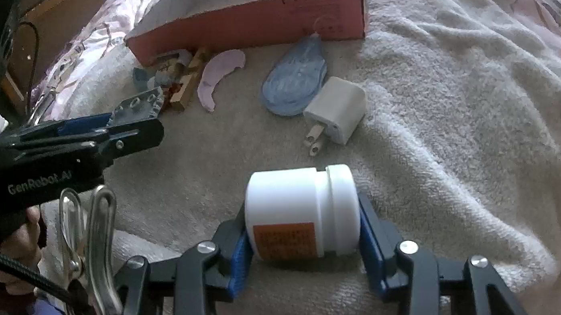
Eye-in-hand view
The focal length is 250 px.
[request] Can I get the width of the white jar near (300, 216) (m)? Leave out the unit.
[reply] 0.04
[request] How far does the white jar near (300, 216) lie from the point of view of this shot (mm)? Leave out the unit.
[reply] 87
